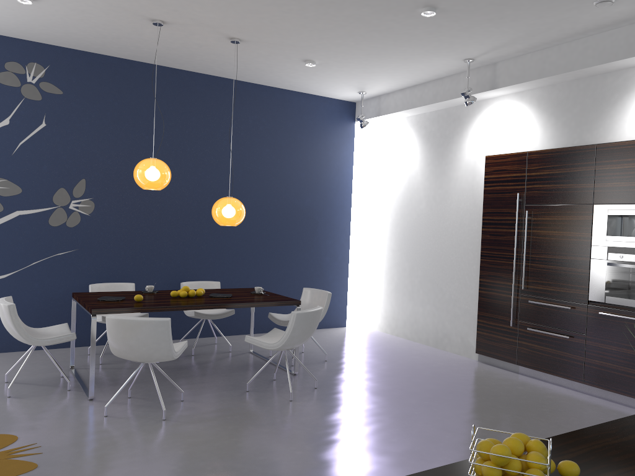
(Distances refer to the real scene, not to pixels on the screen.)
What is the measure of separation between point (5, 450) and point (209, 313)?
298 centimetres

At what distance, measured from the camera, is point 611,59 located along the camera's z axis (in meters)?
5.09

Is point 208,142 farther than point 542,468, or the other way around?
point 208,142

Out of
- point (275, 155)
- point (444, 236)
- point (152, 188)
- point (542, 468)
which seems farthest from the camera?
point (275, 155)

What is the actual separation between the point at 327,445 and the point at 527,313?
3.18m

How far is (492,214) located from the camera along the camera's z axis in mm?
6520

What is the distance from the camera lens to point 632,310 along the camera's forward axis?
5.13 m

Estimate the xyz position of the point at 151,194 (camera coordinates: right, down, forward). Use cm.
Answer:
(-209, -54, 693)

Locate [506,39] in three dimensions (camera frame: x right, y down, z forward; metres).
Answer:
(1.88, -1.97, 5.46)

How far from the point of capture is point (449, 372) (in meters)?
6.13

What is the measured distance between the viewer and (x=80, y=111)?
6.46m

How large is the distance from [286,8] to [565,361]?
443cm

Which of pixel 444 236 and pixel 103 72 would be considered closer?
pixel 103 72

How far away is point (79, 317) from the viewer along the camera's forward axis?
6.54 meters

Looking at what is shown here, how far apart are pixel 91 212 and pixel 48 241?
22.7 inches

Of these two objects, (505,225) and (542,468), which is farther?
(505,225)

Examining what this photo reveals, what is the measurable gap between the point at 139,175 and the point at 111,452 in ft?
8.55

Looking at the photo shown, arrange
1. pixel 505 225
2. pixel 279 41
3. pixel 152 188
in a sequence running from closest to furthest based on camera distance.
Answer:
pixel 152 188 → pixel 279 41 → pixel 505 225

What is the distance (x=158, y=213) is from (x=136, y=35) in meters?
2.17

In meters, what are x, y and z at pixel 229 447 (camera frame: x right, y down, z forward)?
(-0.62, 1.46, 3.84)

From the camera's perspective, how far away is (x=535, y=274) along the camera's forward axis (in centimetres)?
600

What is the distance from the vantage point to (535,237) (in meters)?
6.01

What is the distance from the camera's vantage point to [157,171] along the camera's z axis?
5.27 m
